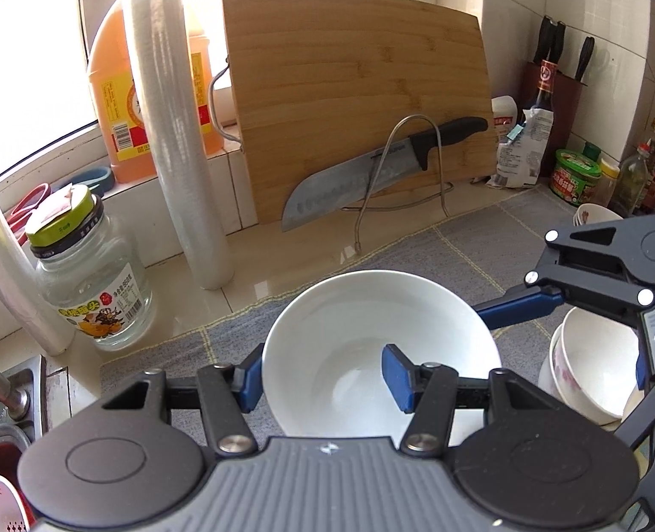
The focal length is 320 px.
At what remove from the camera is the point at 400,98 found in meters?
0.32

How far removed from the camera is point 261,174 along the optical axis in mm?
290

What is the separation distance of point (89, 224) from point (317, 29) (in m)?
0.28

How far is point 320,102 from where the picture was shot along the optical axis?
0.940 feet

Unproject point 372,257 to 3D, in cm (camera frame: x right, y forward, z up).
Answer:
(4.9, 34.7, 1.0)

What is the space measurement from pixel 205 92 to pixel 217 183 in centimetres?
10.6

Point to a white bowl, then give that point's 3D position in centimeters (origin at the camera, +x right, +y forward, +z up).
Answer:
(354, 312), at (1.4, 16.8, -2.5)

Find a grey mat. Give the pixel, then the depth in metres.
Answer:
(481, 248), 0.361 metres

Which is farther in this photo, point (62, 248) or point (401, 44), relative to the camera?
point (401, 44)

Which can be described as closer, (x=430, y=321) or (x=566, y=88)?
(x=430, y=321)

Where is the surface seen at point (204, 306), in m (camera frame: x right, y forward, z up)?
(-0.125, 0.303, -0.040)

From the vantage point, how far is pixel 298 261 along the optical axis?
34.6 cm

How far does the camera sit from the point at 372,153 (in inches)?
12.47

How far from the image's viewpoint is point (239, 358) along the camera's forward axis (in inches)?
10.14

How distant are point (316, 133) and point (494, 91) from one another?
41.3cm

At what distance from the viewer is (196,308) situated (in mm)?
301

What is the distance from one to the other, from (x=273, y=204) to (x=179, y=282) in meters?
0.14

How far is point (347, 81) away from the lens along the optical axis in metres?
0.29

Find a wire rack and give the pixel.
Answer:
[436,157]
